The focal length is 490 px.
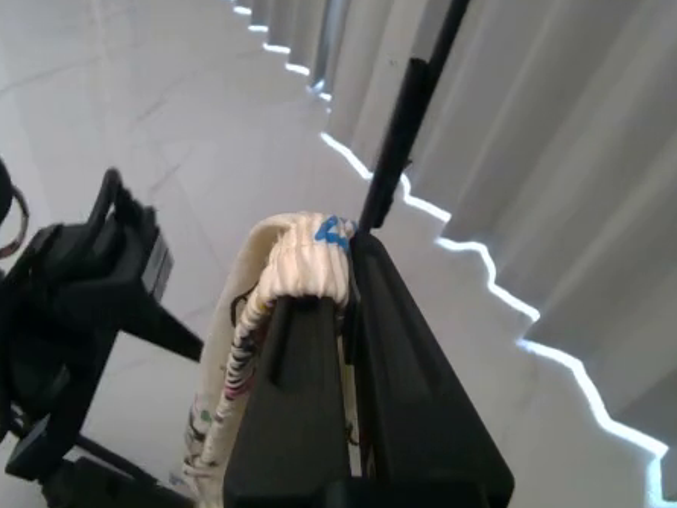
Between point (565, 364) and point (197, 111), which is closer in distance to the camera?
point (565, 364)

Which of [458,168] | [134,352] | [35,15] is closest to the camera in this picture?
[134,352]

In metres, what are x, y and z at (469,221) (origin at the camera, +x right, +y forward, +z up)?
(0.364, 1.438, 0.093)

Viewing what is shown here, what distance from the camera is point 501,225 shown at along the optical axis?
4.622ft

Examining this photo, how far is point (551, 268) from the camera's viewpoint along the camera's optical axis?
1241mm

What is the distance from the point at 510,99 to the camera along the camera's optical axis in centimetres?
118.6

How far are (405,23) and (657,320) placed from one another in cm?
99.7

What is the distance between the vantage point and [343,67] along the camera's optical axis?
1.641 m

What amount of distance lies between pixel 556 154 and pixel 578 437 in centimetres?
64.9

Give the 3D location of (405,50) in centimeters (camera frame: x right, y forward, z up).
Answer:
(19.2, 147.2, 59.8)

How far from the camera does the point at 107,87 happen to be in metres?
1.665

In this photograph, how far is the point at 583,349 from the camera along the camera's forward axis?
1.250 m

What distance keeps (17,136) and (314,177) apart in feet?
3.014

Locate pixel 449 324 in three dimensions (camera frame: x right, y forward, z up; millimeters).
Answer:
(283, 1317, -184)

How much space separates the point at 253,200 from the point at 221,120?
0.405m

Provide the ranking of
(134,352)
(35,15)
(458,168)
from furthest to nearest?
(35,15), (458,168), (134,352)

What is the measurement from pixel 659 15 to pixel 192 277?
3.595 feet

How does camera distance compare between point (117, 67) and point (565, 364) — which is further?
point (117, 67)

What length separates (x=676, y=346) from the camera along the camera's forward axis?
100.8 cm

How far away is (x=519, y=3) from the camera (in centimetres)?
111.9

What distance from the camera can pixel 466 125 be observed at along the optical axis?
136.1cm

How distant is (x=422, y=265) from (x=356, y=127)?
584 millimetres
